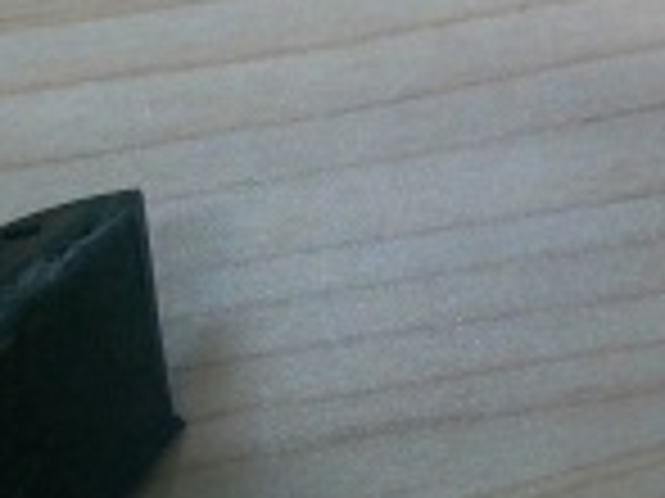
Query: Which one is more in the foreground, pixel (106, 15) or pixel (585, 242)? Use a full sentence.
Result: Weighing pixel (106, 15) against pixel (585, 242) for camera distance, the nearer is pixel (585, 242).
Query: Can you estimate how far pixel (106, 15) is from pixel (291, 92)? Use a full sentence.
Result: A string stretched from pixel (291, 92) to pixel (106, 15) would measure 2.6 cm.
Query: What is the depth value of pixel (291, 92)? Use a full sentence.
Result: Pixel (291, 92) has a depth from the camera of 11.5 cm.
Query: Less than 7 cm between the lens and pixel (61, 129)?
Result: no
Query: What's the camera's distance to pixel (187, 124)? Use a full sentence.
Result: Pixel (187, 124) has a depth from the camera of 11.6 cm.
